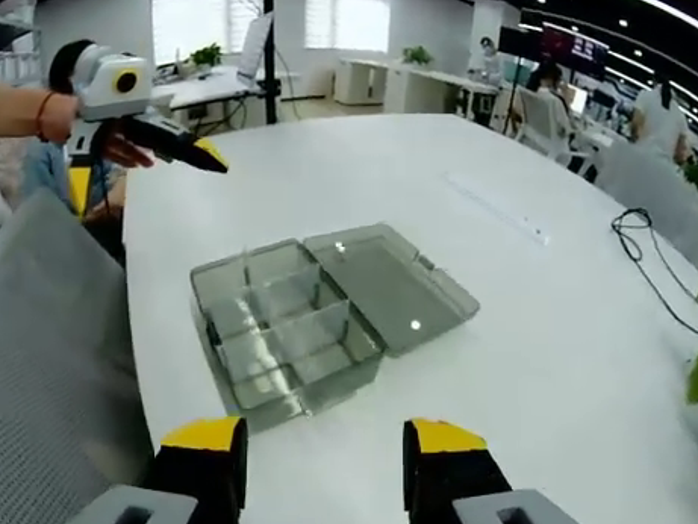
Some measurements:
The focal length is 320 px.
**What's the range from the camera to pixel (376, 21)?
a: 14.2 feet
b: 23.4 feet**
a: 14.2 feet

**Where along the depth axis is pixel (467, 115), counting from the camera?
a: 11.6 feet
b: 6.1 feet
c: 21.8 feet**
a: 11.6 feet

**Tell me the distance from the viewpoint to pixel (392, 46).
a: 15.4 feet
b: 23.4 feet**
a: 15.4 feet

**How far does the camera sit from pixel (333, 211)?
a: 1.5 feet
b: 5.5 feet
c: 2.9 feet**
a: 1.5 feet

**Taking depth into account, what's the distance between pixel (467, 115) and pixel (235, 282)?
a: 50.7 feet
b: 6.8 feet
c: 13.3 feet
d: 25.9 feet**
c: 13.3 feet

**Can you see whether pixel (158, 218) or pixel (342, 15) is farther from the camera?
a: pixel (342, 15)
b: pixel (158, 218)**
a: pixel (342, 15)

